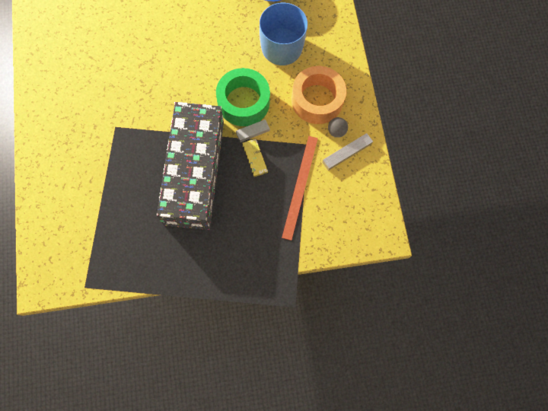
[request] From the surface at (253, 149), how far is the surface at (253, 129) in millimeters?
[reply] ~44 mm.
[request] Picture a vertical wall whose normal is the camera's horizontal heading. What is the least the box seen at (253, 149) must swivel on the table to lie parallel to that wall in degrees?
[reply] ~71°.
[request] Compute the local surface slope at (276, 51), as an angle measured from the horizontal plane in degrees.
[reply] ~89°.
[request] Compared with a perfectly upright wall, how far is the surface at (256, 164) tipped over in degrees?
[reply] ~90°.
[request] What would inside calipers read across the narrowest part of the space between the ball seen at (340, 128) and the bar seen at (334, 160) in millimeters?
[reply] ~21 mm.
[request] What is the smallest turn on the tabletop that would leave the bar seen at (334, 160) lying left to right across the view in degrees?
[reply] ~33°.
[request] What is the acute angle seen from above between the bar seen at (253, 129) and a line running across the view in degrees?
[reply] ~24°.
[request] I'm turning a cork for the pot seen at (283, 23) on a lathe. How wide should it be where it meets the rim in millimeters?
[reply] ~99 mm.
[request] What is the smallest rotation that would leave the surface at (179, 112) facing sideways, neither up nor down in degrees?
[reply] ~90°.
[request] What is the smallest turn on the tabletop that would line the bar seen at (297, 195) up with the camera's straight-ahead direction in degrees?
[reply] ~10°.
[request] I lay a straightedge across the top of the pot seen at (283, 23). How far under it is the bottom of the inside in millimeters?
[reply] ~84 mm.
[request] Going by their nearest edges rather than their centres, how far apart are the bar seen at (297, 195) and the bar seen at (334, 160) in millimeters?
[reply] ~21 mm.
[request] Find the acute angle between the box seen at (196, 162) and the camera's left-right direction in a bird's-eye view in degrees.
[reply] ~85°.
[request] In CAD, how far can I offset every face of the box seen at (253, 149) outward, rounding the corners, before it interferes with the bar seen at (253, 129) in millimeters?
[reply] ~6 mm.
